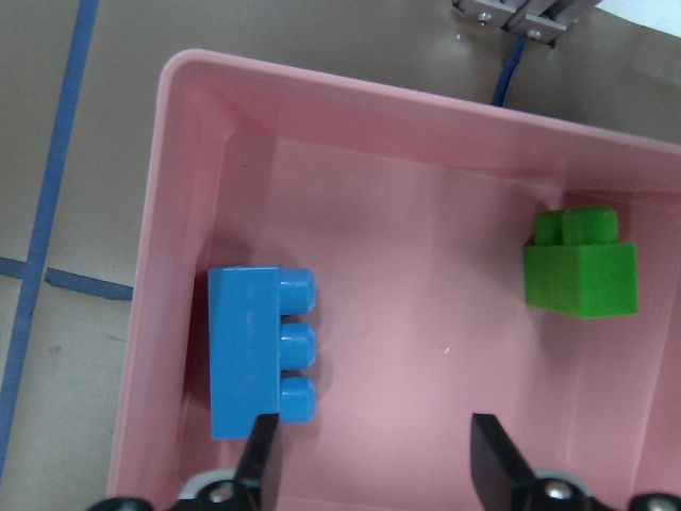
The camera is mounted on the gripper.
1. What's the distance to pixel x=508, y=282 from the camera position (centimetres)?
Looks like 32.4 centimetres.
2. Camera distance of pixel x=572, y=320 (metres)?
Looks like 0.329 metres.
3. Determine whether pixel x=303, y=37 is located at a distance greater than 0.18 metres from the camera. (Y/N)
Y
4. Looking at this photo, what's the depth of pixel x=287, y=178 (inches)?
That's 12.1 inches.
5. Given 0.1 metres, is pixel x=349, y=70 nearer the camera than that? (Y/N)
N
